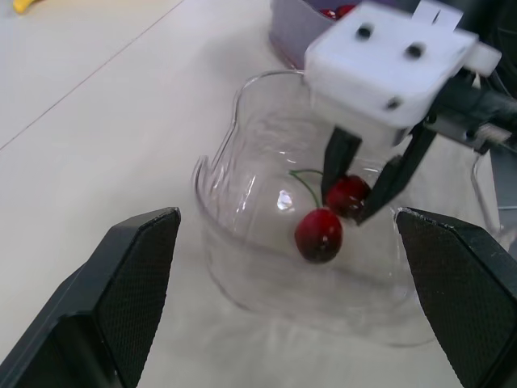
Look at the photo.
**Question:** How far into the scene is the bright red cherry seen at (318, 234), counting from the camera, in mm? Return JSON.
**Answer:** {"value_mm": 190}

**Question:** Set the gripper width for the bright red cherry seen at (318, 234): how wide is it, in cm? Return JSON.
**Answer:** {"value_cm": 3.1}

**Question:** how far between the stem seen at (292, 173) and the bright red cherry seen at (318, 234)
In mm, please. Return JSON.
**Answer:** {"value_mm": 77}

